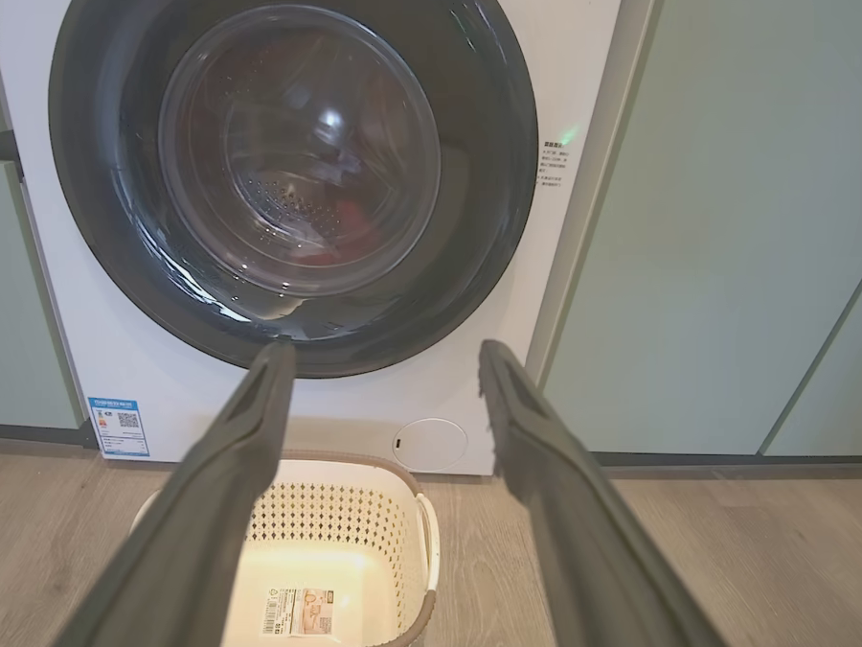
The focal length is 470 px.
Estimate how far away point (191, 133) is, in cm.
50.1
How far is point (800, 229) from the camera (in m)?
0.57
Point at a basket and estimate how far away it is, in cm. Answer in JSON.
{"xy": [332, 597], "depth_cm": 57.1}
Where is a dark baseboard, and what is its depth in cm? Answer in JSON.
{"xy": [69, 436], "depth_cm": 69.1}
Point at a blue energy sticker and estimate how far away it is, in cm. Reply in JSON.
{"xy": [116, 412], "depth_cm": 65.9}
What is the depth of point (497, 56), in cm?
44.2
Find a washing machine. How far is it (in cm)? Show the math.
Pixel: (299, 129)
Endpoints: (32, 221), (561, 221)
Span in pixels = 561 - 32 = 529 px
True span ≈ 59.9 cm
Depth = focal length · true span / span in pixels = 470 · 59.9 / 529 = 53.2 cm
